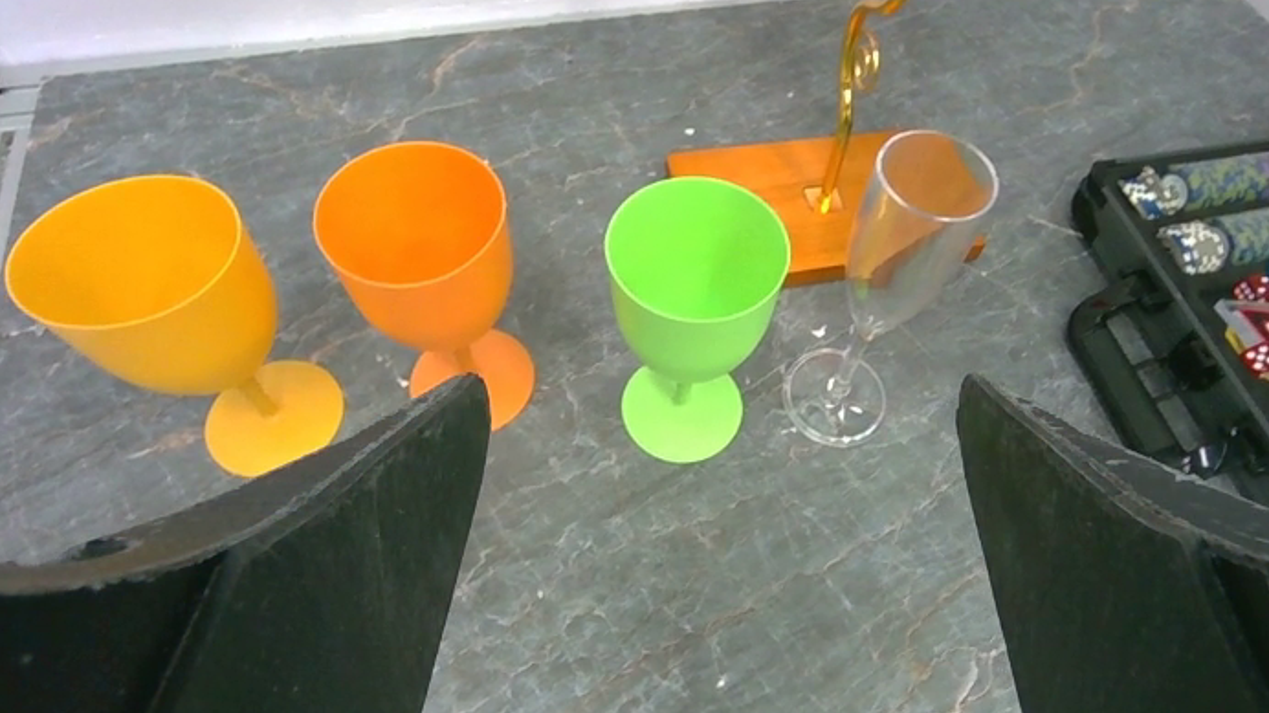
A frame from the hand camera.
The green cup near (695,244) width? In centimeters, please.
7.2

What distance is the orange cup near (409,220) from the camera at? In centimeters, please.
40.1

